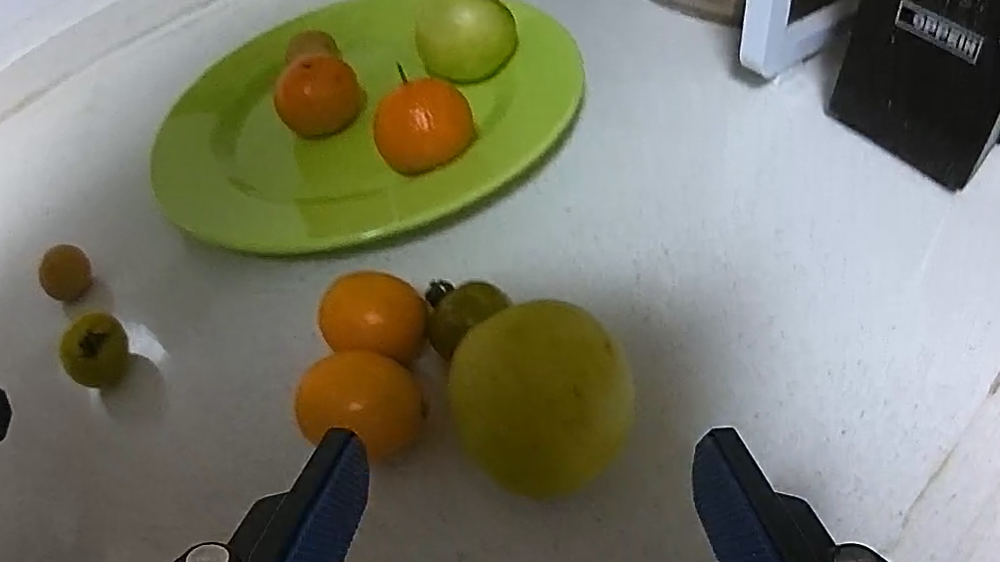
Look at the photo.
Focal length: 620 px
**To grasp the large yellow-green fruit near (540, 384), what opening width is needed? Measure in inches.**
I'd put it at 1.8 inches.

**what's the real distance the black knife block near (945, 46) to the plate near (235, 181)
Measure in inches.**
approx 12.7 inches

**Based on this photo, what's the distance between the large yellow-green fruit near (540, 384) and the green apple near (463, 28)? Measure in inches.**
They're about 7.7 inches apart.

